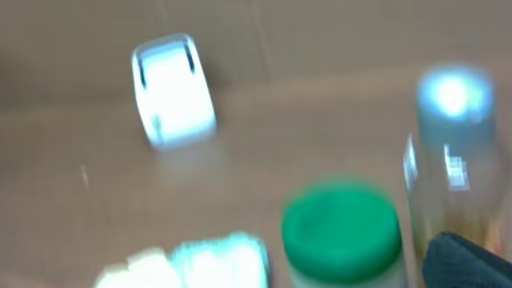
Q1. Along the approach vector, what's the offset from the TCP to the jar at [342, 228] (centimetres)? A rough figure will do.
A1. approx. 11 cm

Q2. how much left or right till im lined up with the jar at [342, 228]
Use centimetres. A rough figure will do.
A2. 7 cm right

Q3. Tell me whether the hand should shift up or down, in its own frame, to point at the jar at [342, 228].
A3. down

